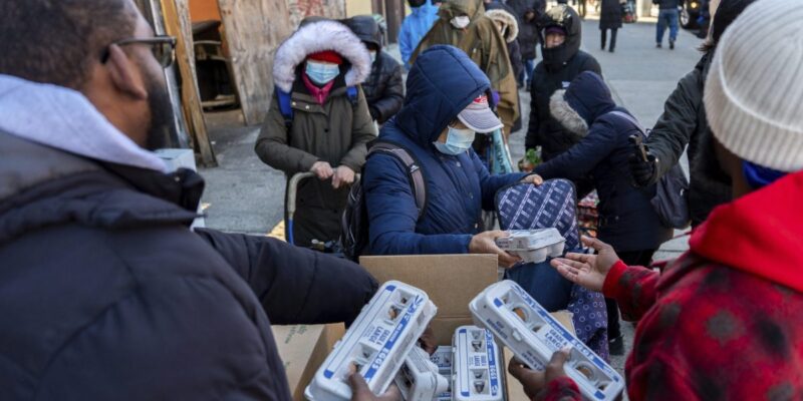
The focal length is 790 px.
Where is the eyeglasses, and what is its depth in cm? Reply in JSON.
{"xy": [156, 45], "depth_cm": 146.1}
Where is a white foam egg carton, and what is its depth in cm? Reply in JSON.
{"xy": [533, 244], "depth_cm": 208.4}
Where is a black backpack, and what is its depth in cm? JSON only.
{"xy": [358, 201], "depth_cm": 242.1}
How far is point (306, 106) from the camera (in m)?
3.361
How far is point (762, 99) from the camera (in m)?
1.256
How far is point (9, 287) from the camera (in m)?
1.204
